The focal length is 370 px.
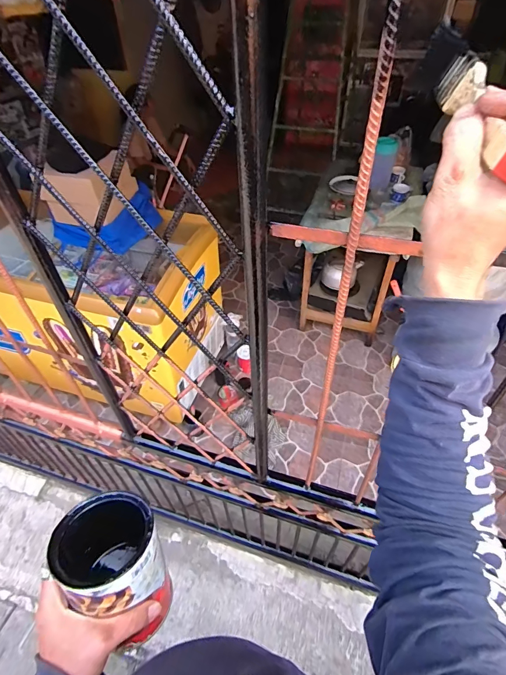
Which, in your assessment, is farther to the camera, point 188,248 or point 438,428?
point 188,248

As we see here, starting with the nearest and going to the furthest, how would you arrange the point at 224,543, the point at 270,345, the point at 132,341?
the point at 132,341 → the point at 224,543 → the point at 270,345

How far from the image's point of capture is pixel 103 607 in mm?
352

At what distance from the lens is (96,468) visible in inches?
59.27

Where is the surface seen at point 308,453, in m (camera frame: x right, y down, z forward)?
(0.260, 0.545, 1.744)

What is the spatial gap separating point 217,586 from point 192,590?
115 mm

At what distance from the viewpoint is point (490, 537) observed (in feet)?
0.946

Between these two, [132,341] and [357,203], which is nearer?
[357,203]

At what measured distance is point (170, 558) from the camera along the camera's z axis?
1.654m

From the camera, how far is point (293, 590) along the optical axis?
154.4 cm

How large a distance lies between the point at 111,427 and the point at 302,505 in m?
0.586

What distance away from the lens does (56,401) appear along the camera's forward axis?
3.705 ft

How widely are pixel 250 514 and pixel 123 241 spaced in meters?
1.210

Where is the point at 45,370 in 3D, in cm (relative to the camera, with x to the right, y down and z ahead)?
(-61.0, 9.7, 108.7)

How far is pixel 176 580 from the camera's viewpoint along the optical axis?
1.628 meters

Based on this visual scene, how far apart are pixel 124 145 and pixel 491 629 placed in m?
0.546

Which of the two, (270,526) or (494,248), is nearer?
(494,248)

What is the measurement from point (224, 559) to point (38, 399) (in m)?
1.057

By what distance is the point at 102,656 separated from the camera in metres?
0.342

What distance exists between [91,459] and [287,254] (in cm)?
188.7

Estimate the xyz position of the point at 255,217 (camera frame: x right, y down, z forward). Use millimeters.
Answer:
(2, -142, 438)

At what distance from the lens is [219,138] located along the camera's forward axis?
0.397m

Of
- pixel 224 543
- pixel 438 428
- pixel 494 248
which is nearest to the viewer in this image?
pixel 494 248
